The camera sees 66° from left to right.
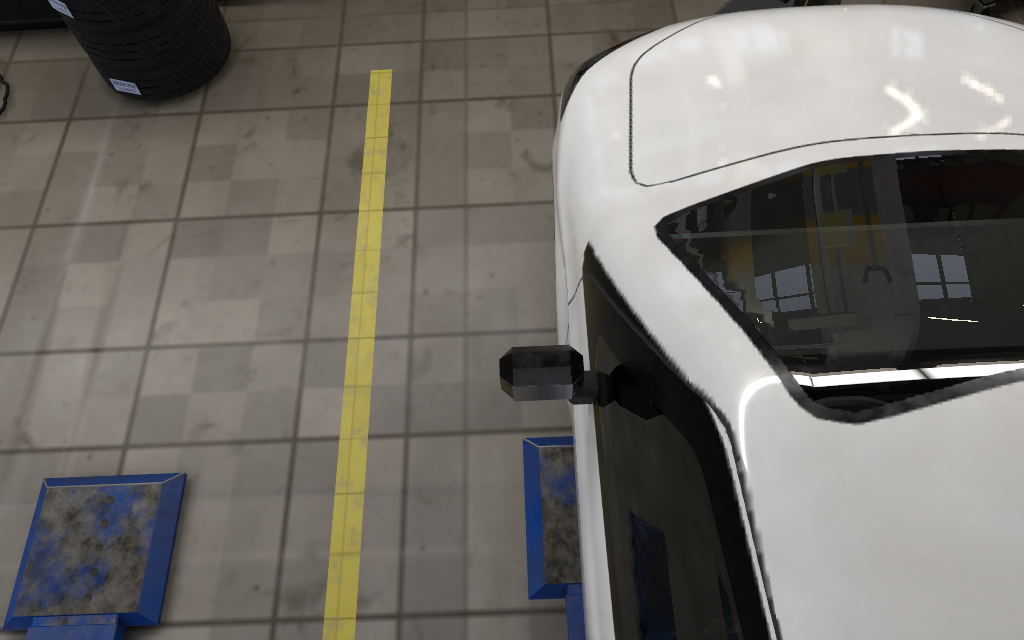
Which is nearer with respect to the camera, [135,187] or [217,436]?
[217,436]

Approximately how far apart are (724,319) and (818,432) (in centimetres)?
28.3

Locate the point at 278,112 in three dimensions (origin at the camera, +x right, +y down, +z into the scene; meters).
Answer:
(-1.053, -0.936, 3.583)

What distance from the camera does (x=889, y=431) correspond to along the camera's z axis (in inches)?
45.33

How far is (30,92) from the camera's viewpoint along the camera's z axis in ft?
12.176

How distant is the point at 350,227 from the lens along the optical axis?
3.246 meters

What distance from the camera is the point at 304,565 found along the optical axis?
2574mm

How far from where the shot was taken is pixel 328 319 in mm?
3032

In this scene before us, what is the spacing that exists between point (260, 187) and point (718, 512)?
2.708m

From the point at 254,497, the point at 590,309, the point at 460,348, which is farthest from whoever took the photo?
the point at 460,348

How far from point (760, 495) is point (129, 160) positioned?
3.232m

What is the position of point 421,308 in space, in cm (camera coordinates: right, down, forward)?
(-34.6, -4.4, 304.0)

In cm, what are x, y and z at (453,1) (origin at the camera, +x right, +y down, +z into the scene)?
(-28.8, -156.7, 390.9)

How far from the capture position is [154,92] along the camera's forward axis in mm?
3577

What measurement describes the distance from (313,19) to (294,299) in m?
1.609

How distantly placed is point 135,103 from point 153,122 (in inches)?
6.50

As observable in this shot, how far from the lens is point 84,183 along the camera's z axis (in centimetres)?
342.0

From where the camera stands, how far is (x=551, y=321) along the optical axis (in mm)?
2989

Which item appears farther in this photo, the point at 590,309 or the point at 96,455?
the point at 96,455

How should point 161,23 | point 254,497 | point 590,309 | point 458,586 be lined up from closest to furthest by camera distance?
1. point 590,309
2. point 458,586
3. point 254,497
4. point 161,23

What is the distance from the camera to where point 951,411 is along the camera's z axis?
1.162 metres

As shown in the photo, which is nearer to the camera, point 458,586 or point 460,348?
point 458,586

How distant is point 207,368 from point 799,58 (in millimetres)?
2258
